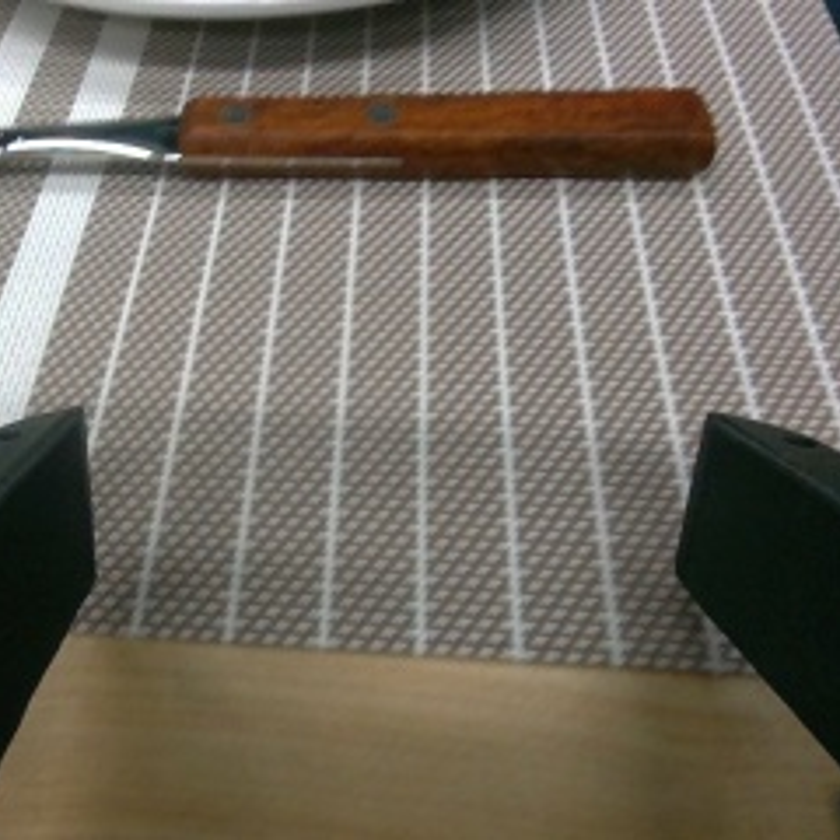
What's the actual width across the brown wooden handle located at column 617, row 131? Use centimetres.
1.5 centimetres
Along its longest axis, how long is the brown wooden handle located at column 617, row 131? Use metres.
0.098 metres
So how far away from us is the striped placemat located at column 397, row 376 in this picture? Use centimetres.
12.2 centimetres
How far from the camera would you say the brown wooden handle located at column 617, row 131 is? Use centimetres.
13.6 centimetres
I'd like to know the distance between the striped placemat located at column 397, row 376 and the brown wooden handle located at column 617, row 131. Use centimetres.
6.3 centimetres
